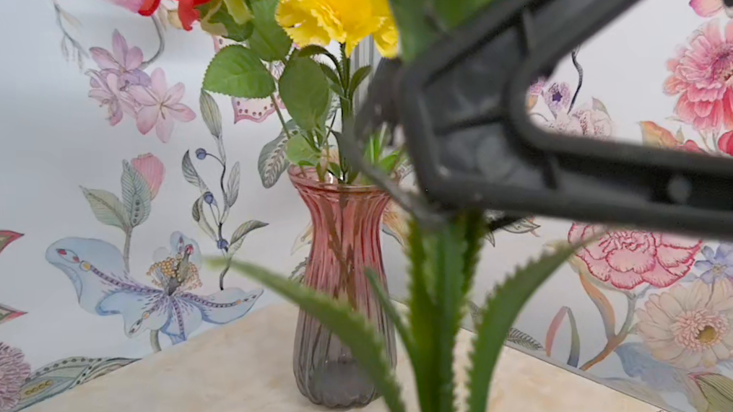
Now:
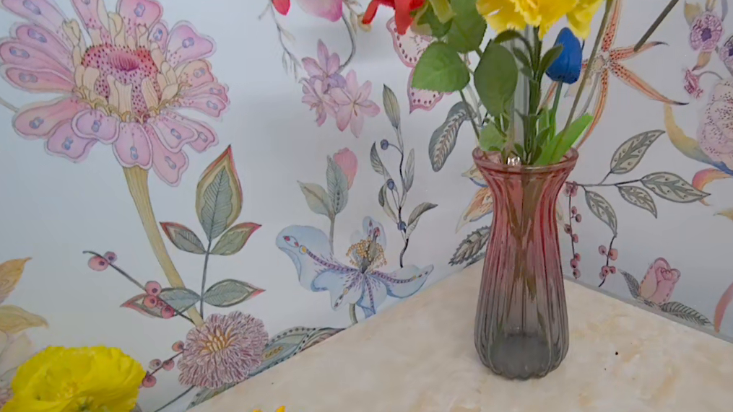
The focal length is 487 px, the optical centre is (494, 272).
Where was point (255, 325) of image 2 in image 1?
[9, 355]
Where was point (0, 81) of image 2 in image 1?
out of view
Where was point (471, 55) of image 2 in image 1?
[276, 64]
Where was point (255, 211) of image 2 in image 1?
[13, 217]
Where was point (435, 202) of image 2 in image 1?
[265, 221]
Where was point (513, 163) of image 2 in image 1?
[329, 181]
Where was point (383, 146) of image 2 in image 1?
[199, 155]
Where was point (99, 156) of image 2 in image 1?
out of view
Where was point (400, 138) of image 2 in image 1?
[222, 148]
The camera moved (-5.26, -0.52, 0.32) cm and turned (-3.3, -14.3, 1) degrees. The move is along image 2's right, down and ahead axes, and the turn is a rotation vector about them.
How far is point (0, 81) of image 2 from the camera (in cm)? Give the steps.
Same point in image 1: out of view, so can't triangulate
Estimated depth ≈ 34.3 cm
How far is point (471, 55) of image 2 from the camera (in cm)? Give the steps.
Same point in image 1: (276, 64)
Lens distortion: small, but non-square pixels can throw off triangulation
Estimated depth ≈ 34.9 cm
